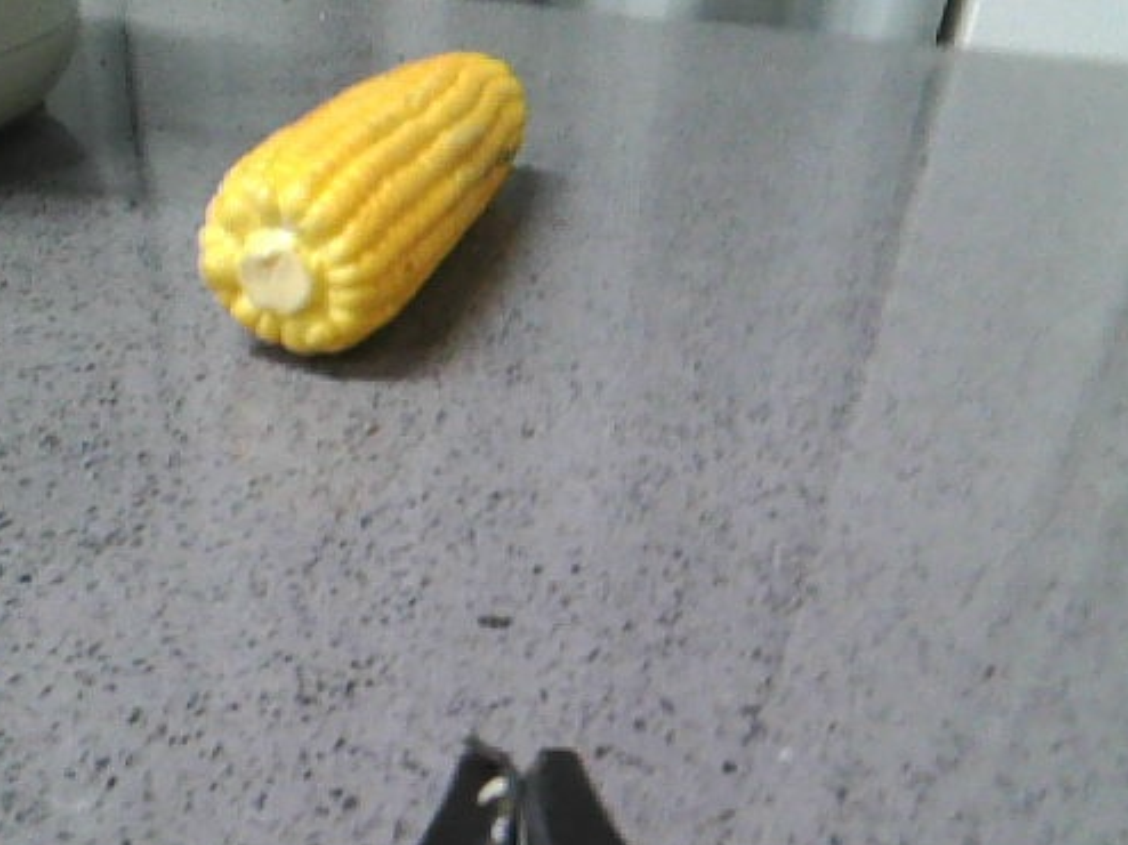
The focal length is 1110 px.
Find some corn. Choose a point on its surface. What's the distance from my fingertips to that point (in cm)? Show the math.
Where the fingertips would meet: pixel (531, 825), depth ≈ 11.7 cm
Corn: pixel (329, 224), depth ≈ 24.9 cm
Ahead = object depth - fingertip depth = 24.9 - 11.7 = 13.2 cm
Right of the fingertips ≈ -4.4 cm
Down from the fingertips ≈ -9.8 cm
Distance = sqrt(ahead^2 + right^2 + down^2) = sqrt(13.2^2 + (-4.4)^2 + (-9.8)^2) = 17.0 cm
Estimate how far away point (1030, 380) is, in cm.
29.7
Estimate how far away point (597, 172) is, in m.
0.403
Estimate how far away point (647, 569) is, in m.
0.219
